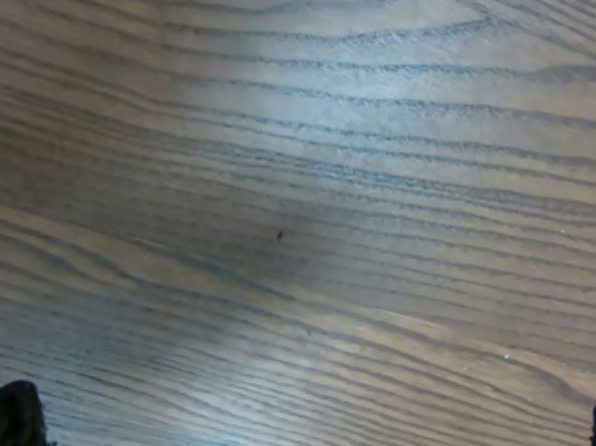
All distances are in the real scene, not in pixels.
Q1. How far is the spot at (405,387) to the spot at (586,140)?
A1. approx 5.0 inches

Q2. From the spot at (249,221), how far is the spot at (488,242)?
A2. 3.8 inches or so.

Q3. i need the depth for the spot at (493,395)
A3. 9.2 inches, roughly.

Q4. Camera distance of the spot at (488,242)?
A4. Roughly 8.6 inches.

